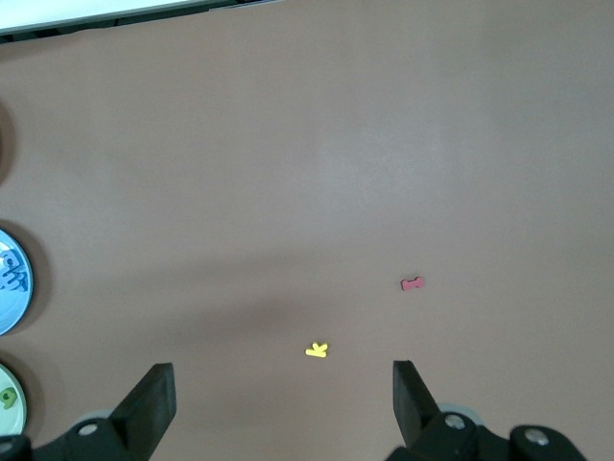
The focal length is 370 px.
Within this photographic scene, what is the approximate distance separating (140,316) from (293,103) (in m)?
0.43

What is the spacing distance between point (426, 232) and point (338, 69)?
293 millimetres

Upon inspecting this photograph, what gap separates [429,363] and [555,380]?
8.29 inches

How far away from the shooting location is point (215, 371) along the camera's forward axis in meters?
0.62

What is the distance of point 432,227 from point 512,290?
0.17m

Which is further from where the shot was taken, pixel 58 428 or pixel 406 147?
pixel 58 428

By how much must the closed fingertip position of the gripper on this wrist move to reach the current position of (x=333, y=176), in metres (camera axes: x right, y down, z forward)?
(0.049, -0.148, 0.428)

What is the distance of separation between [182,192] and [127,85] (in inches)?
7.52

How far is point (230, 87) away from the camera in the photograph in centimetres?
58.5

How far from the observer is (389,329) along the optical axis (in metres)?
0.61

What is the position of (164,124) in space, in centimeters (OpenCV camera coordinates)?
(-23.2, -17.2, 59.2)

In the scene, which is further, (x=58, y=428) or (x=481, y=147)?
(x=58, y=428)

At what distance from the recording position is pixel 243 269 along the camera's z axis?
0.61 metres

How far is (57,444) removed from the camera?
10.1 centimetres

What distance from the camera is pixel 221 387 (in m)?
0.62

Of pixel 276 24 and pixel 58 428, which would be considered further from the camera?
pixel 58 428

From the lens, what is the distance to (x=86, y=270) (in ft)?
2.01

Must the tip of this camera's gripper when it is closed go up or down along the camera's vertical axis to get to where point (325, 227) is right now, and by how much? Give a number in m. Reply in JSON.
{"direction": "up", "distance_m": 0.068}

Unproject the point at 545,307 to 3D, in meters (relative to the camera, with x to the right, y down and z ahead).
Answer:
(0.383, 0.123, 0.598)

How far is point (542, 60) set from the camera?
57.1 cm

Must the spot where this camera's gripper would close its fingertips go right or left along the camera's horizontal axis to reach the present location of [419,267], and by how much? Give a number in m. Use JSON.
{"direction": "right", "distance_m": 0.189}

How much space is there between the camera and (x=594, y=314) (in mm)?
596

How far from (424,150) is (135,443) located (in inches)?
22.07

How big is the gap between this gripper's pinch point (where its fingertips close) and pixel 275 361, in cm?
47.9

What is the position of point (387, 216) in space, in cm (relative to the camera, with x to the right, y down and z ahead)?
(12.4, -2.5, 59.6)
